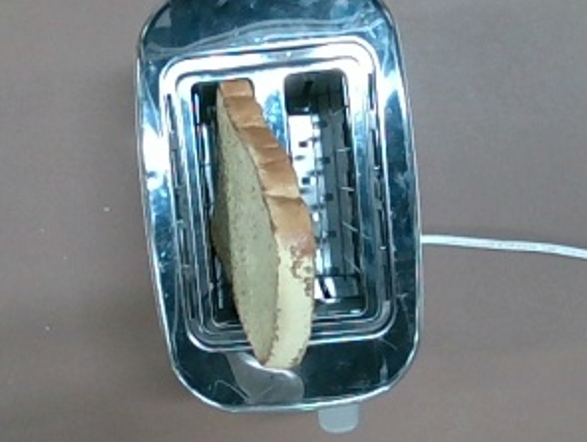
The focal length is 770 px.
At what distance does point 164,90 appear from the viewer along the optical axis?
16.95 inches

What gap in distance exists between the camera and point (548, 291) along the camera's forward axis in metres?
0.623

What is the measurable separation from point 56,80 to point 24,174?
0.260 feet

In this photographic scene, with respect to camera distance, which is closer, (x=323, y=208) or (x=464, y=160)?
(x=323, y=208)

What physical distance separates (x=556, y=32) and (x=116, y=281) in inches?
15.60

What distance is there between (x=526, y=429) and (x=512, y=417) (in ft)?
0.050

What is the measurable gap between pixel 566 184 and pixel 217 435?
343mm

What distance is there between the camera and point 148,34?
0.428m

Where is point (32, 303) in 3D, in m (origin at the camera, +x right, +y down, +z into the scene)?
(-0.214, 0.068, 0.617)

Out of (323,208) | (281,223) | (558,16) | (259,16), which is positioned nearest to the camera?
(281,223)

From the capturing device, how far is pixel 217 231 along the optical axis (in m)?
0.452

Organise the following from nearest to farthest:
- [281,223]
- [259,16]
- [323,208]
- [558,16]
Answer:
1. [281,223]
2. [259,16]
3. [323,208]
4. [558,16]

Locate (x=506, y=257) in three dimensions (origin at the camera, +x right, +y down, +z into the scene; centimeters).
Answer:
(16.8, 3.0, 62.1)

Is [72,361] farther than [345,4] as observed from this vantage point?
Yes

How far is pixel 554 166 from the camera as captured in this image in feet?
2.024

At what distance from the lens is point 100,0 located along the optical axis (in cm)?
60.2

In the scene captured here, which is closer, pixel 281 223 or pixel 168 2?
pixel 281 223

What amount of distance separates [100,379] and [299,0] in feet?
1.167

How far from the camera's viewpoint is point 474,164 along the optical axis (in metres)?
0.615

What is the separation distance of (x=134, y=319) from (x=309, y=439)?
173 millimetres

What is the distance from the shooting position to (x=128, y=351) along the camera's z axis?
0.620 meters

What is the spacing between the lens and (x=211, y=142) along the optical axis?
456 mm

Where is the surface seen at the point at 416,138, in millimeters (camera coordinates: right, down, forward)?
(96, -64, 613)
